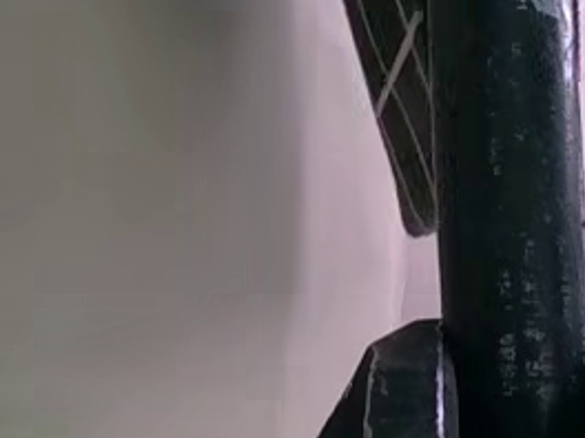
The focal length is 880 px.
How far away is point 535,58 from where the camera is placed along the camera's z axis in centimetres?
9.4

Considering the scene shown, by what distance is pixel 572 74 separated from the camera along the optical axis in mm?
96

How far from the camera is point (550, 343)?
0.278 feet

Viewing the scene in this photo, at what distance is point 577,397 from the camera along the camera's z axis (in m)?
0.083

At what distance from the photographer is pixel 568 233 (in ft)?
0.292

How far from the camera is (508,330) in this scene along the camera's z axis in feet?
0.283

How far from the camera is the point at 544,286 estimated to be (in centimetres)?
8.7

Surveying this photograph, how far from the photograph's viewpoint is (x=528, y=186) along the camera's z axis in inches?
3.55

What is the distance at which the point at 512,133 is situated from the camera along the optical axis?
3.63 inches

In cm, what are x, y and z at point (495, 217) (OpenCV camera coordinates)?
(2.1, 0.0, 9.0)
